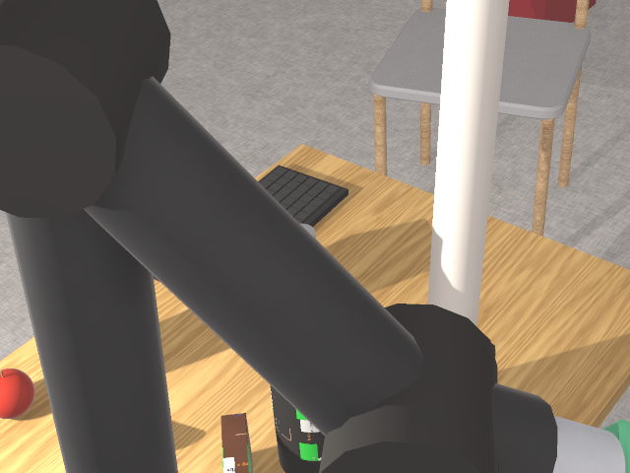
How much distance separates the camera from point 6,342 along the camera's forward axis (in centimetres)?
236.7

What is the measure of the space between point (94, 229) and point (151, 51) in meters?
0.093

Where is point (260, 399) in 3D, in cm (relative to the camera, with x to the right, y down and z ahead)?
(-6.5, 19.4, 121.9)

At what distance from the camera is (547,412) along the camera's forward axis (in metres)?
0.562

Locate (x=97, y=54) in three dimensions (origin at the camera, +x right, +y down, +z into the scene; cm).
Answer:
(-9.7, -8.1, 45.9)

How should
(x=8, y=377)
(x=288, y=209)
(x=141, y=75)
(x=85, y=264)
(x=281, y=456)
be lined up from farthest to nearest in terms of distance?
(x=288, y=209) > (x=8, y=377) > (x=281, y=456) > (x=85, y=264) > (x=141, y=75)

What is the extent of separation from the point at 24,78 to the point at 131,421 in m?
0.243

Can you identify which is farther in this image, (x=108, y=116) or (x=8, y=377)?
(x=8, y=377)

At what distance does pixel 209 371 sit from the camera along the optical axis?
49.66 inches

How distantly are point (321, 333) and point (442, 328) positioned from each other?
0.084 meters

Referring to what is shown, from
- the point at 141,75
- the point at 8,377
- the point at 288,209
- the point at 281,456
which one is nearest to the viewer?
the point at 141,75

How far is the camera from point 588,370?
1.226 m

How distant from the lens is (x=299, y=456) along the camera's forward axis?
42.93 inches

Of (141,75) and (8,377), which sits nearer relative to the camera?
(141,75)

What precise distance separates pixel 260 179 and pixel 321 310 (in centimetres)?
106.2

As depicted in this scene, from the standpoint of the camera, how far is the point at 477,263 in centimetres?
100.5

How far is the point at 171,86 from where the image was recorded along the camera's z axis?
328.3 cm

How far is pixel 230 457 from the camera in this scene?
1.059 metres

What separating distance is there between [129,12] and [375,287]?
2.972ft

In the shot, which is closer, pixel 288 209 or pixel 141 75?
pixel 141 75

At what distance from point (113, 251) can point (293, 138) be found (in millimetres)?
2478

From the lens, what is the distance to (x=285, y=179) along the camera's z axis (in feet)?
5.087

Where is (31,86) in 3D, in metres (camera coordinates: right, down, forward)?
(-0.122, -0.065, 0.444)
